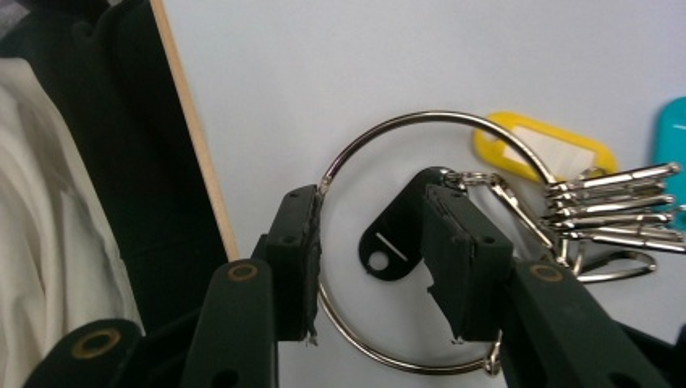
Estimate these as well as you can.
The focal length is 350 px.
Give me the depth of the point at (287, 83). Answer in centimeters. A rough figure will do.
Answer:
It's roughly 15 cm from the lens.
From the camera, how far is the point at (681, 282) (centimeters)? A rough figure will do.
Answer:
Roughly 12 cm.
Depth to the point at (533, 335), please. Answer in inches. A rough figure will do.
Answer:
I'd say 2 in.
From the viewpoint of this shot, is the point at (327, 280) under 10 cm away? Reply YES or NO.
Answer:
NO
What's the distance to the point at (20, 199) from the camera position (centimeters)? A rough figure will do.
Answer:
That's 20 cm.
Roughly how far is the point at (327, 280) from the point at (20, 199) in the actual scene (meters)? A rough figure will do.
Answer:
roughly 0.20 m
